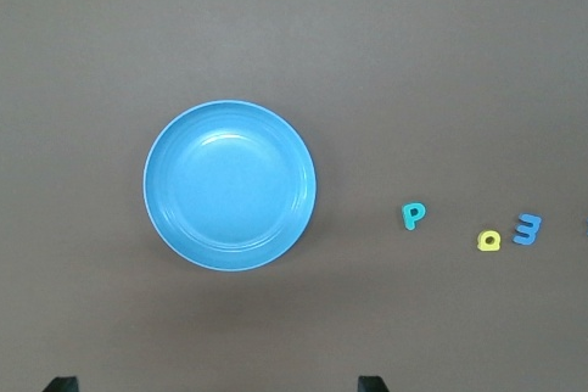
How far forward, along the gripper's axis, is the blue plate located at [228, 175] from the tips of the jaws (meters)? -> Approx. 0.398m.
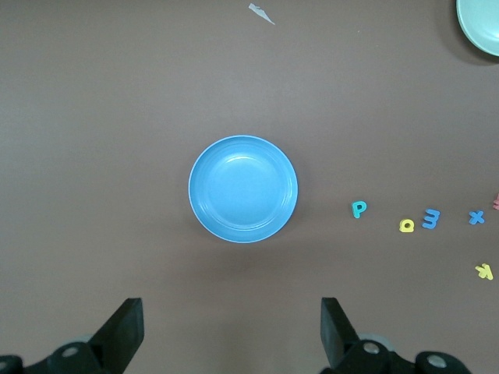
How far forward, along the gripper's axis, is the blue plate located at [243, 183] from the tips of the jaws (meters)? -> Approx. 0.403m.
